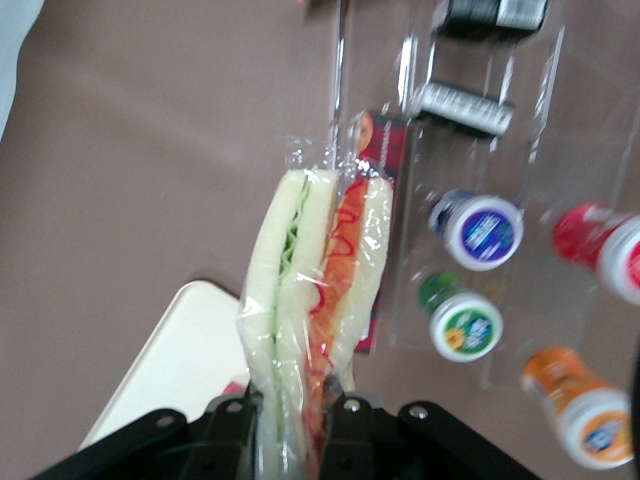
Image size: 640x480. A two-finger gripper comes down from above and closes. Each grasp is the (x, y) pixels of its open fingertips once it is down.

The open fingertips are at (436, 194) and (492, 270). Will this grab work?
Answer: Yes

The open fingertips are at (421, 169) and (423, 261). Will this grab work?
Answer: No

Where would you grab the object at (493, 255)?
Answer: [[446, 264], [502, 187]]

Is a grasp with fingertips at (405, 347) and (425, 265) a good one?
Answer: No

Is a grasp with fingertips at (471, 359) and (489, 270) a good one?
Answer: Yes

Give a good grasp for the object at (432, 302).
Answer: [[419, 338], [496, 292]]

